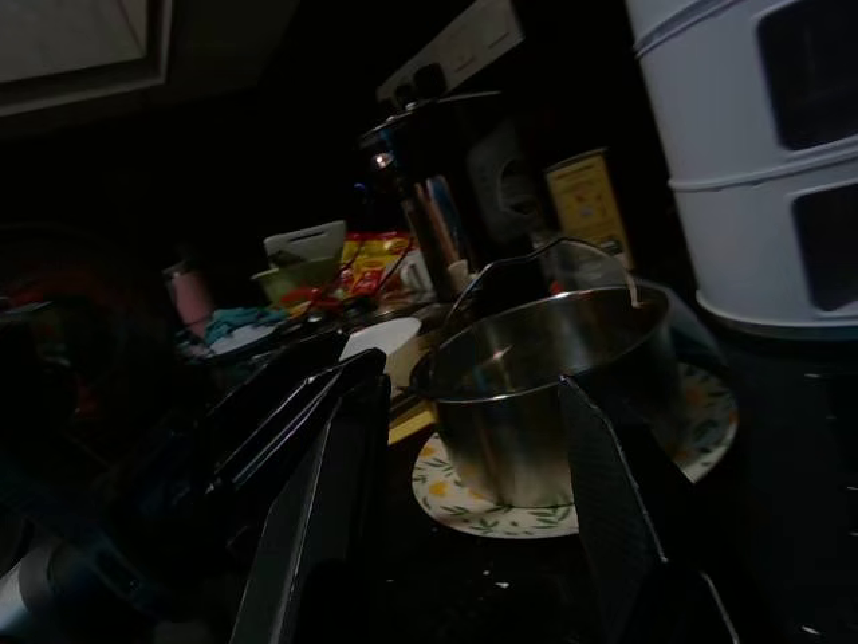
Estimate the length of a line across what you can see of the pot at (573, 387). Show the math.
Actual span ≈ 12.7 cm
Edge pixels: (448, 448), (669, 342)
Apparent span = √((669 - 448)² + (448 - 342)²) = 245 px
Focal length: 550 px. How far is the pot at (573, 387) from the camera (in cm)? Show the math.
Depth = focal length · actual span / apparent span = 550 · 12.7 / 245 = 28.5 cm
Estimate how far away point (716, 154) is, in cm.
34.5
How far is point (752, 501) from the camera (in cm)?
22.5
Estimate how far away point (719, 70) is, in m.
0.323
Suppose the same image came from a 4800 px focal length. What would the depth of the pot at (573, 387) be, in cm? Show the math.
Depth = focal length · actual span / apparent span = 4800 · 12.7 / 245 = 248.8 cm
